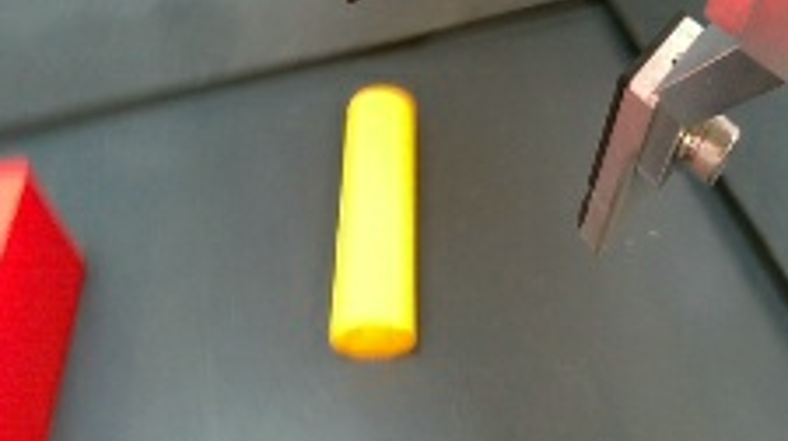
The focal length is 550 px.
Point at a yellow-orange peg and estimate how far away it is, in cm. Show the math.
Position in the image: (376, 281)
Endpoints: (341, 222), (415, 222)
Apparent span = 415 - 341 = 74 px
Physical span ≈ 3.2 cm
Distance from the camera = focal length × physical span / apparent span = 550 × 3.2 / 74 = 23.8 cm
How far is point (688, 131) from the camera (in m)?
0.10
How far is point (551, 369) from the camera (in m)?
0.23
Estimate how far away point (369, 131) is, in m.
0.26
